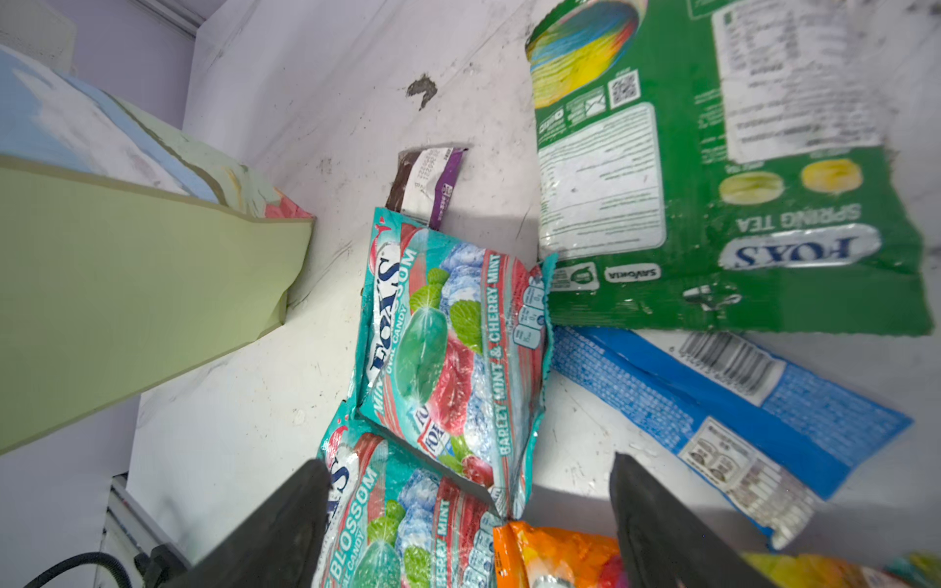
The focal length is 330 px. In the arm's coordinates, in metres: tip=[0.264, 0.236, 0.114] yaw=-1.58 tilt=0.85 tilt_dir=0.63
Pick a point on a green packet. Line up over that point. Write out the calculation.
Green packet: pixel (723, 215)
Where the gripper would land: (567, 414)
Offset right in the image ≈ 0.073 m
Offset up in the image ≈ 0.079 m
Image right, in the arm's axes = (cos(yaw), sin(yaw)) = (cos(-1.58), sin(-1.58)) = (-0.009, -1.000)
Image up, in the arm's axes = (-sin(yaw), cos(yaw)) = (1.000, -0.009)
Move = offset right × image right + offset up × image up = 0.073 × (-0.009, -1.000) + 0.079 × (1.000, -0.009) = (0.078, -0.074) m
Target = tip + move = (0.264, 0.236) + (0.078, -0.074) = (0.342, 0.162) m
Distance to move = √(0.078² + (-0.074)²) = 0.108 m
Lined up to begin with (within 0.02 m)? 0.108 ≥ 0.02, so no
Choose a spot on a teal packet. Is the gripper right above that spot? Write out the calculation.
Teal packet: pixel (456, 337)
Where the gripper would land: (567, 414)
Offset right in the image ≈ -0.037 m
Offset up in the image ≈ 0.038 m
Image right, in the arm's axes = (cos(yaw), sin(yaw)) = (cos(-1.58), sin(-1.58)) = (-0.009, -1.000)
Image up, in the arm's axes = (-sin(yaw), cos(yaw)) = (1.000, -0.009)
Move = offset right × image right + offset up × image up = -0.037 × (-0.009, -1.000) + 0.038 × (1.000, -0.009) = (0.038, 0.037) m
Target = tip + move = (0.264, 0.236) + (0.038, 0.037) = (0.302, 0.273) m
Distance to move = √(0.038² + 0.037²) = 0.053 m
Lined up (within 0.02 m)? 0.053 ≥ 0.02, so no
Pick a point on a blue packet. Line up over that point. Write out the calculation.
Blue packet: pixel (766, 427)
Where the gripper would land: (567, 414)
Offset right in the image ≈ 0.078 m
Offset up in the image ≈ 0.005 m (measured in the arm's xy plane; from this camera angle, the point appears below the landing spot)
Image right, in the arm's axes = (cos(yaw), sin(yaw)) = (cos(-1.58), sin(-1.58)) = (-0.009, -1.000)
Image up, in the arm's axes = (-sin(yaw), cos(yaw)) = (1.000, -0.009)
Move = offset right × image right + offset up × image up = 0.078 × (-0.009, -1.000) + 0.005 × (1.000, -0.009) = (0.004, -0.078) m
Target = tip + move = (0.264, 0.236) + (0.004, -0.078) = (0.268, 0.158) m
Distance to move = √(0.004² + (-0.078)²) = 0.078 m
Lined up to begin with (within 0.02 m)? 0.078 ≥ 0.02, so no
